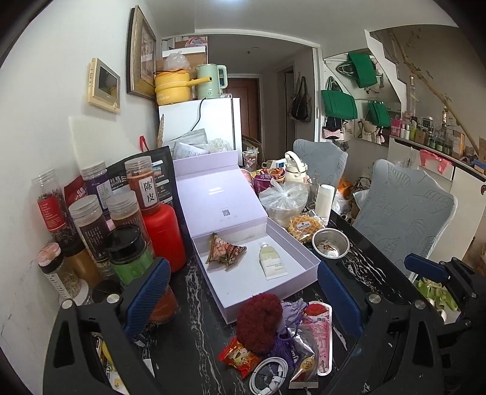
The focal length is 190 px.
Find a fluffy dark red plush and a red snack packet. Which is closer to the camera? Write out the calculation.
Fluffy dark red plush: pixel (258, 318), depth: about 24.3 cm
Red snack packet: pixel (225, 252), depth: about 42.7 cm
Depths: 24.3 < 42.7
Closer: fluffy dark red plush
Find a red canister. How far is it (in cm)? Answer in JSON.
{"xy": [162, 227], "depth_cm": 36.2}
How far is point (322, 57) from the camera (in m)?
1.488
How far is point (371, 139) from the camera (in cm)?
201.0
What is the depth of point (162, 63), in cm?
90.9
